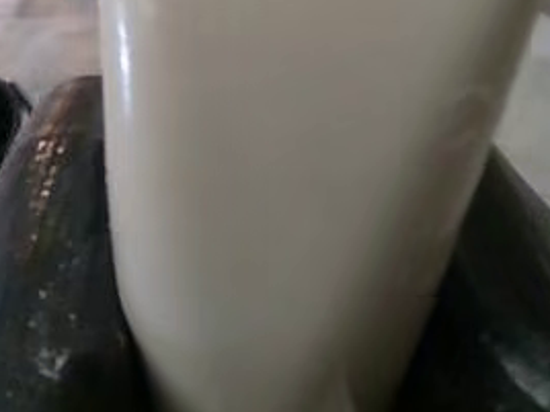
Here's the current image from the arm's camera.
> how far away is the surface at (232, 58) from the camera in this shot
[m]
0.068
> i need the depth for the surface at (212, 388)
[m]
0.063
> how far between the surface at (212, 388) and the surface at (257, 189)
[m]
0.018
